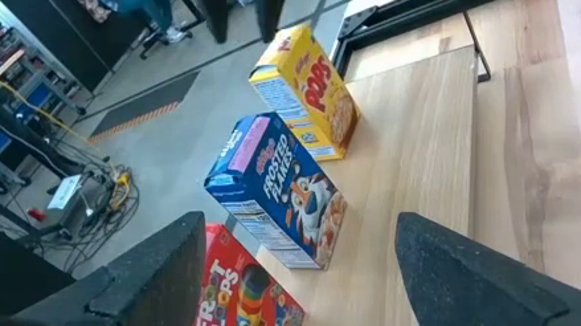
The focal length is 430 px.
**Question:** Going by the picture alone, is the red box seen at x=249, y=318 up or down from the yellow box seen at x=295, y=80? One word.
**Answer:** Down.

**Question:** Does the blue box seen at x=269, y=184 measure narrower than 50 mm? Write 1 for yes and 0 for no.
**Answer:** 0

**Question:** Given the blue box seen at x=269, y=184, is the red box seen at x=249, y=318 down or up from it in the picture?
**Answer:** Down.

